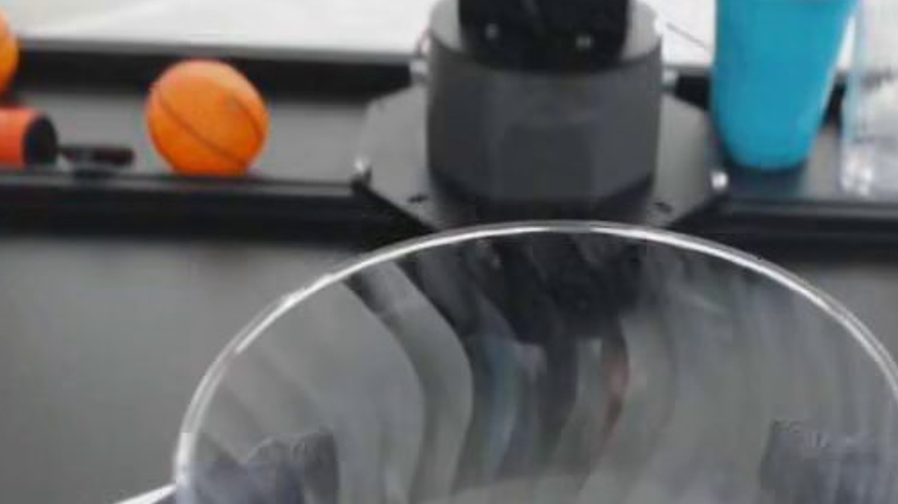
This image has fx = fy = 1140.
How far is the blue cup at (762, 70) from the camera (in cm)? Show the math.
Physical size ≈ 7.0 cm
Opposite edges: (712, 68), (835, 74)
Size in the image = √((835 - 712)² + (74 - 68)²) = 123 px
Depth = focal length × physical size / size in the image = 1140 × 7.0 / 123 = 64.9 cm
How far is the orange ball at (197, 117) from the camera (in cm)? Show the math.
Physical size ≈ 6.3 cm
Opposite edges: (146, 117), (268, 117)
Size in the image = 268 - 146 = 122 px
Depth = focal length × physical size / size in the image = 1140 × 6.3 / 122 = 58.9 cm
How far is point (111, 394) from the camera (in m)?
0.489
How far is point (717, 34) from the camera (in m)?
0.653
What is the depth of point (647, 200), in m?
0.587
